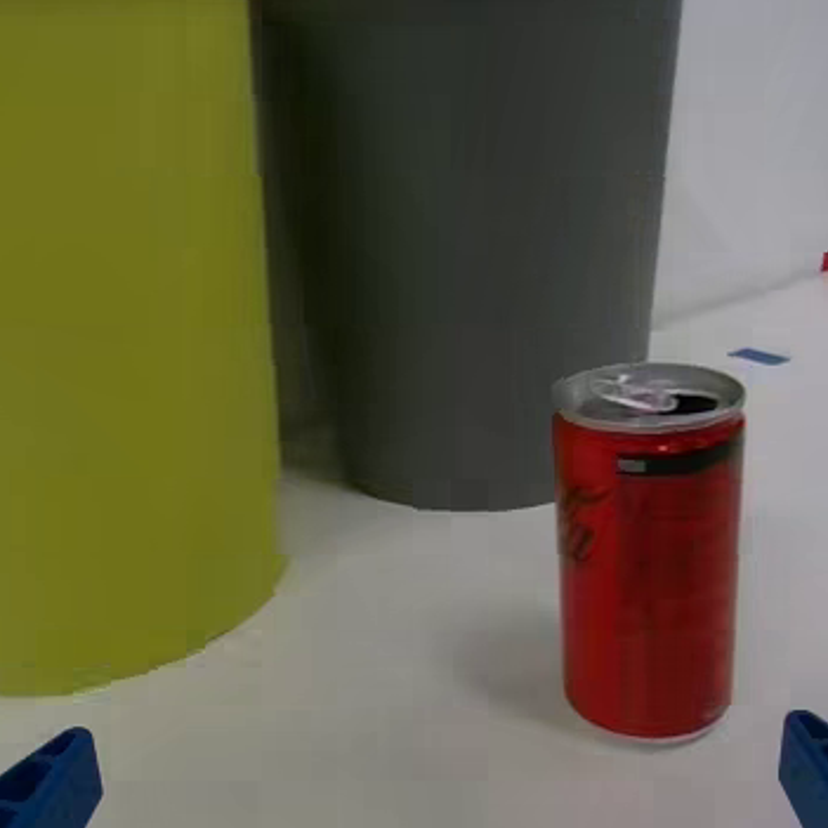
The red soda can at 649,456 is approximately 4.9 cm in width.
